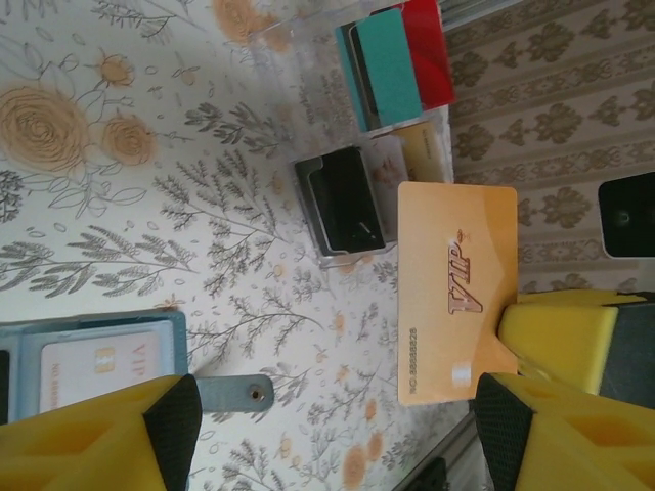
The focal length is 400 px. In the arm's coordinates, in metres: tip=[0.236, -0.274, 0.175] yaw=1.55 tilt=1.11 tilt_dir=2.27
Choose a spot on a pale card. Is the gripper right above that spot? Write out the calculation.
Pale card: at (97, 369)
Spot straight below the gripper: (61, 360)
Error right in the image ≈ 0.015 m
Error up in the image ≈ -0.006 m
Image right, in the arm's axes = (cos(yaw), sin(yaw)) = (cos(1.55), sin(1.55)) = (0.021, 1.000)
Image up, in the arm's axes = (-sin(yaw), cos(yaw)) = (-1.000, 0.021)
Move = error right × image right + error up × image up = 0.015 × (0.021, 1.000) + (-0.006) × (-1.000, 0.021) = (0.006, 0.015) m
Goal = tip + move = (0.236, -0.274) + (0.006, 0.015) = (0.242, -0.259) m
Distance to move = √(0.006² + 0.015²) = 0.016 m
Lined up (within 0.02 m)? 0.016 < 0.02, so yes
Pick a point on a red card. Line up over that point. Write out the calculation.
Red card: at (430, 46)
Spot straight below the gripper: (61, 360)
Error right in the image ≈ 0.207 m
Error up in the image ≈ 0.237 m
Image right, in the arm's axes = (cos(yaw), sin(yaw)) = (cos(1.55), sin(1.55)) = (0.021, 1.000)
Image up, in the arm's axes = (-sin(yaw), cos(yaw)) = (-1.000, 0.021)
Move = error right × image right + error up × image up = 0.207 × (0.021, 1.000) + 0.237 × (-1.000, 0.021) = (-0.233, 0.212) m
Goal = tip + move = (0.236, -0.274) + (-0.233, 0.212) = (0.003, -0.062) m
Distance to move = √((-0.233)² + 0.212²) = 0.315 m
Lined up before the move (within 0.02 m)? 0.315 ≥ 0.02, so no
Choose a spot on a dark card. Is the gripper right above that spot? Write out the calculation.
Dark card: at (343, 199)
Spot straight below the gripper: (61, 360)
Error right in the image ≈ 0.187 m
Error up in the image ≈ 0.115 m
Image right, in the arm's axes = (cos(yaw), sin(yaw)) = (cos(1.55), sin(1.55)) = (0.021, 1.000)
Image up, in the arm's axes = (-sin(yaw), cos(yaw)) = (-1.000, 0.021)
Move = error right × image right + error up × image up = 0.187 × (0.021, 1.000) + 0.115 × (-1.000, 0.021) = (-0.111, 0.189) m
Goal = tip + move = (0.236, -0.274) + (-0.111, 0.189) = (0.125, -0.085) m
Distance to move = √((-0.111)² + 0.189²) = 0.219 m
Lined up (within 0.02 m)? 0.219 ≥ 0.02, so no
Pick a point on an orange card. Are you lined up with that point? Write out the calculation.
Orange card: at (455, 292)
Spot straight below the gripper: (61, 360)
Error right in the image ≈ 0.074 m
Error up in the image ≈ 0.028 m
Image right, in the arm's axes = (cos(yaw), sin(yaw)) = (cos(1.55), sin(1.55)) = (0.021, 1.000)
Image up, in the arm's axes = (-sin(yaw), cos(yaw)) = (-1.000, 0.021)
Move = error right × image right + error up × image up = 0.074 × (0.021, 1.000) + 0.028 × (-1.000, 0.021) = (-0.026, 0.075) m
Goal = tip + move = (0.236, -0.274) + (-0.026, 0.075) = (0.210, -0.199) m
Distance to move = √((-0.026)² + 0.075²) = 0.079 m
Lined up (within 0.02 m)? 0.079 ≥ 0.02, so no
